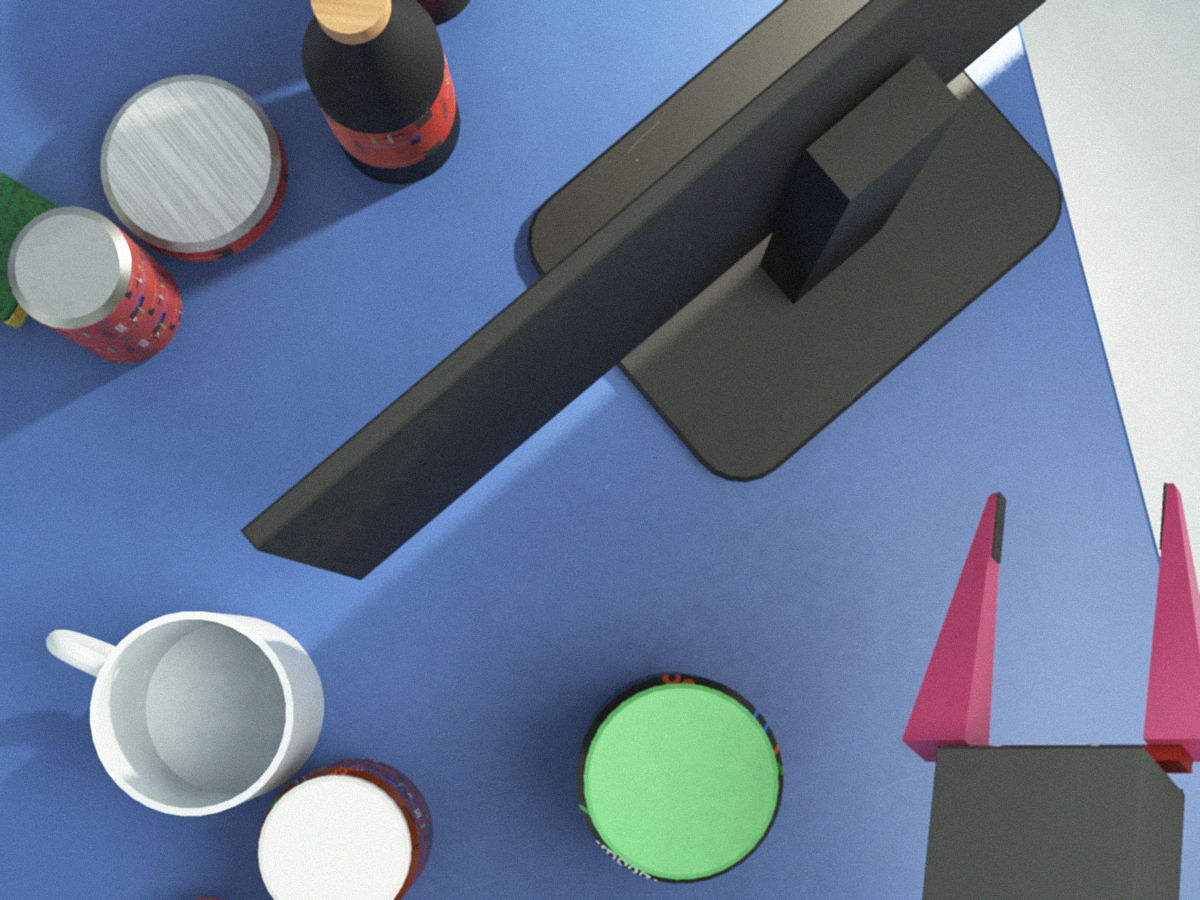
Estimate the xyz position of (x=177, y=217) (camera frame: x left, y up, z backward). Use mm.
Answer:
(198, 109, -1143)

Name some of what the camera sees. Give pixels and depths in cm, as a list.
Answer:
- can [194, 168]: 114.5 cm

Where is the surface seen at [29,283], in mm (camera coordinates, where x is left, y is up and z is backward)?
(243, 71, -1041)

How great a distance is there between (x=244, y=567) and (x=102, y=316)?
172 millimetres

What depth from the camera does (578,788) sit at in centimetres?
102.9

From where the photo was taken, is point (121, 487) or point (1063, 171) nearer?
point (121, 487)

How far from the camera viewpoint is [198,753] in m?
1.15

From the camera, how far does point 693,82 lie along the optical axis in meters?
1.17

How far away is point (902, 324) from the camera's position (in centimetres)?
116.4

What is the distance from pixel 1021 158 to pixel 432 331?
29.5 cm

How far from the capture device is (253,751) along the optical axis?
3.784 ft

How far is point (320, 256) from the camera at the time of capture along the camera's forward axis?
1.18 m

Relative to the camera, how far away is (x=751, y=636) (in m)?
1.16

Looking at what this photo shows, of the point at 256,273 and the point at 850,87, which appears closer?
the point at 850,87

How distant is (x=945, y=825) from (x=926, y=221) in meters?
0.42

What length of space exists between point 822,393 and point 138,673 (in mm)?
345

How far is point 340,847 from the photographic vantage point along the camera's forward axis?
3.418 feet

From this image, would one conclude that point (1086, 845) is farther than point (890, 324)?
No
